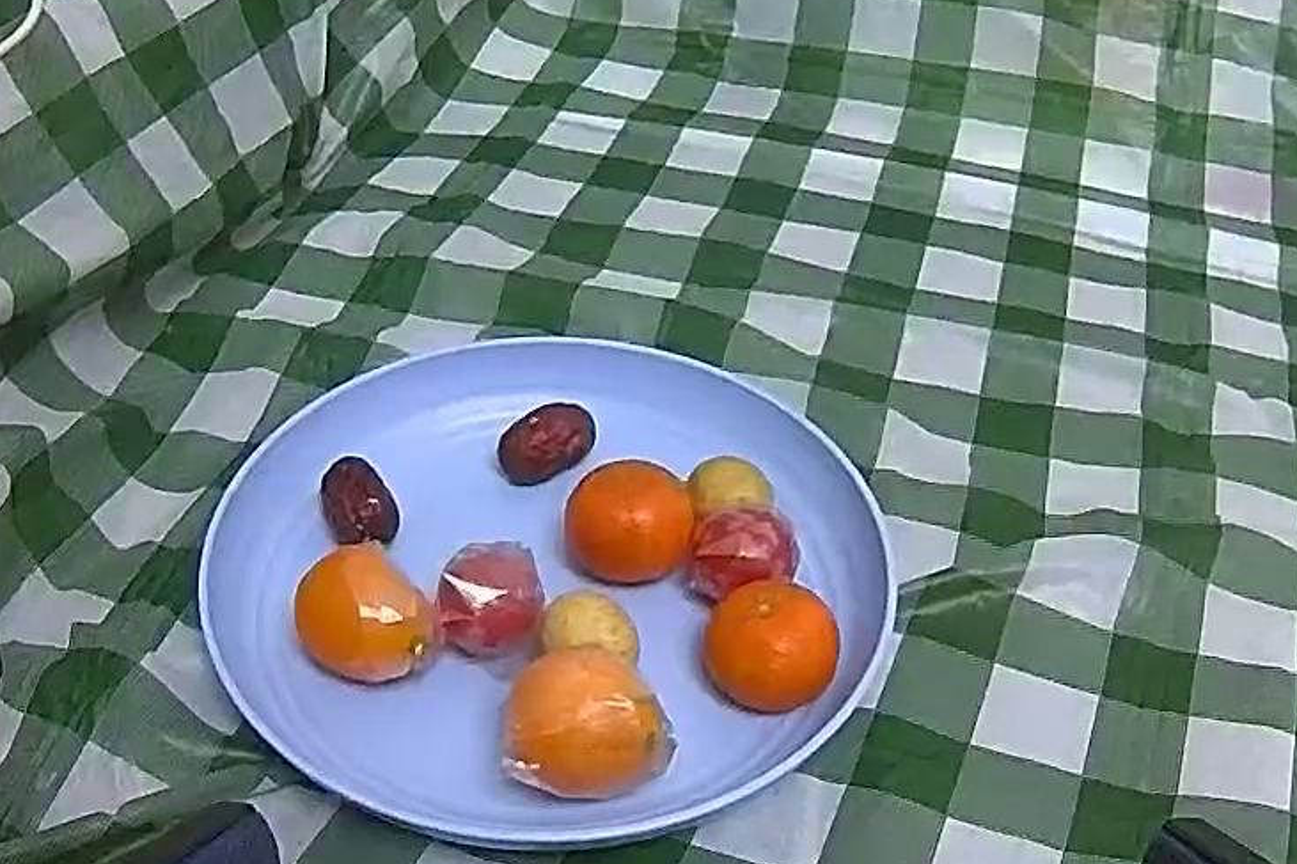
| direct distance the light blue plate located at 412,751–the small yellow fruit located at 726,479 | 13 cm |
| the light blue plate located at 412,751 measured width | 19 cm |
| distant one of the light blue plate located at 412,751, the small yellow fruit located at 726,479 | The small yellow fruit |
